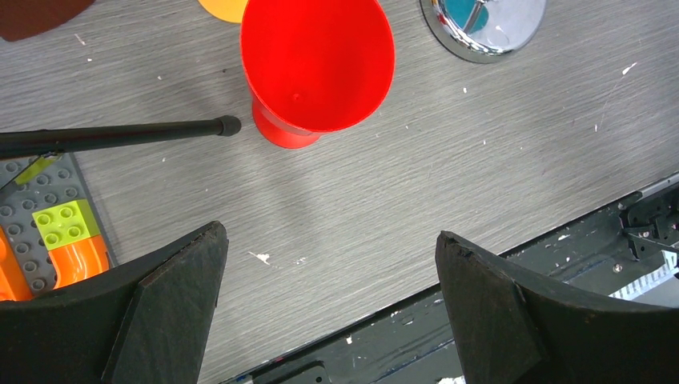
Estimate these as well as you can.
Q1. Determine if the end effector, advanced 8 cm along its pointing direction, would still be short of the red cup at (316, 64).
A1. Yes.

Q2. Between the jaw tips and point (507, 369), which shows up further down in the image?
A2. Point (507, 369) is further down in the image.

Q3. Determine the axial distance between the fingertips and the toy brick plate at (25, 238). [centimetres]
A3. Projected onto the approach axis, the distance from the fingertips to the toy brick plate at (25, 238) comes to 6.9 cm.

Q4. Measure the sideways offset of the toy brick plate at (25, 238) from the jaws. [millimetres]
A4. To line the gripper up with the toy brick plate at (25, 238), it needs to move 252 mm to the left.

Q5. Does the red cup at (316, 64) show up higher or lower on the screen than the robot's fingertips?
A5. The red cup at (316, 64) is higher in the frame.

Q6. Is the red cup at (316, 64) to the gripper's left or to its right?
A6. To reach the red cup at (316, 64), the hand has to go left.

